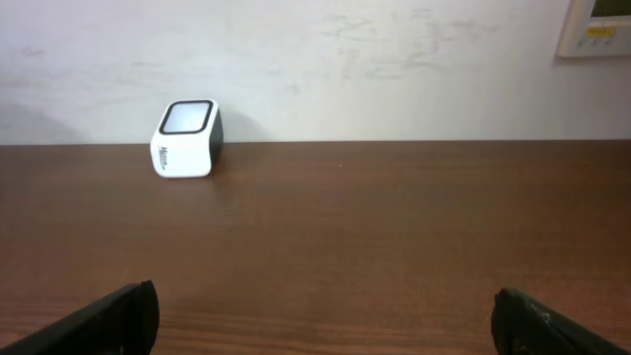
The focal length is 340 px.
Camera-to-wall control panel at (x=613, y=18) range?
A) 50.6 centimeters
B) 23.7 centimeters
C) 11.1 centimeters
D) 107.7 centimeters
A)

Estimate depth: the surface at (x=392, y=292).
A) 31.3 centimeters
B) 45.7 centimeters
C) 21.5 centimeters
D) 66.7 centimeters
A)

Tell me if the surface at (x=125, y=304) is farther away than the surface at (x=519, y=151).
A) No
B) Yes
A)

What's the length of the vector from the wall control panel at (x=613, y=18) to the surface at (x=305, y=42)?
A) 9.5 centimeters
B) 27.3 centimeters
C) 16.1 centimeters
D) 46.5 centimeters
D)

